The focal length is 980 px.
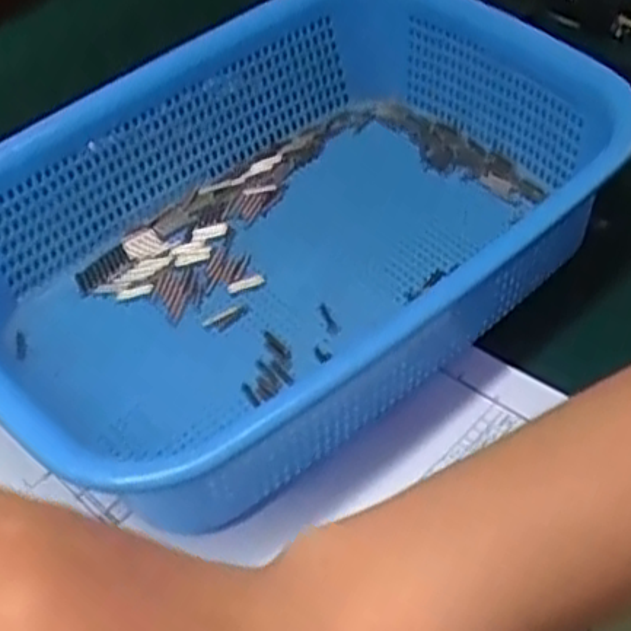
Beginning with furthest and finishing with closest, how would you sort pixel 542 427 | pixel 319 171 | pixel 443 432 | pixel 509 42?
pixel 319 171 → pixel 509 42 → pixel 443 432 → pixel 542 427

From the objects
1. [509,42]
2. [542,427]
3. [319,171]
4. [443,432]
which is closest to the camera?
[542,427]

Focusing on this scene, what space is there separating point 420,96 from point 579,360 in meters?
0.160

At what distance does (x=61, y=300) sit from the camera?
0.463 m

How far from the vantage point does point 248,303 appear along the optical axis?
44.3cm

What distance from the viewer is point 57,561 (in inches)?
6.68

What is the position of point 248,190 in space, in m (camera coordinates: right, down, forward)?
(-0.033, -0.063, 0.493)

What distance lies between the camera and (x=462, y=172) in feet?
1.588

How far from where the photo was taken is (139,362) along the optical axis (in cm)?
43.0

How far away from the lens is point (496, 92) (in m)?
0.467

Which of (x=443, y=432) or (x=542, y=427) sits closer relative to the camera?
(x=542, y=427)

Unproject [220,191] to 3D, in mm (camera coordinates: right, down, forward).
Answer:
(-47, -62, 497)

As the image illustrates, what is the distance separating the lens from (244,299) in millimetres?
445

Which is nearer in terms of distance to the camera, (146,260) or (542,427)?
(542,427)

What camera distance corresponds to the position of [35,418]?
0.340m

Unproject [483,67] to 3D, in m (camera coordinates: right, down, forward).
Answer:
(0.080, -0.118, 0.464)

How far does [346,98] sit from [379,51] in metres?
0.031

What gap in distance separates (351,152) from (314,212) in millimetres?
48

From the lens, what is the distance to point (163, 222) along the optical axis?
48.7 cm

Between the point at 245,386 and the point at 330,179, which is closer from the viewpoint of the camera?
the point at 245,386

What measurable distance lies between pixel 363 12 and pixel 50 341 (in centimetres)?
22.0

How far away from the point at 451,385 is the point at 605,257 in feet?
0.414

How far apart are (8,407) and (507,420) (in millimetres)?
190
